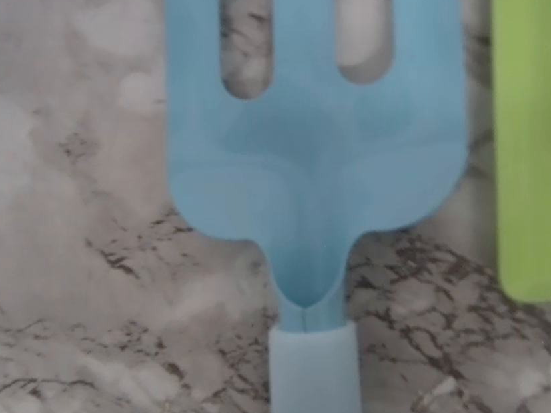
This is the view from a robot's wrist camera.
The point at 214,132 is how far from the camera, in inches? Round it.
4 inches.
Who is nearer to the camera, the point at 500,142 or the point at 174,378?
The point at 500,142.
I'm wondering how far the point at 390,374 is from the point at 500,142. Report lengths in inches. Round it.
2 inches.
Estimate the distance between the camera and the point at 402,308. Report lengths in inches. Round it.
4 inches.
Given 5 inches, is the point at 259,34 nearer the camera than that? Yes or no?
Yes.
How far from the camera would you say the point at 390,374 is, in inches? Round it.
4 inches.
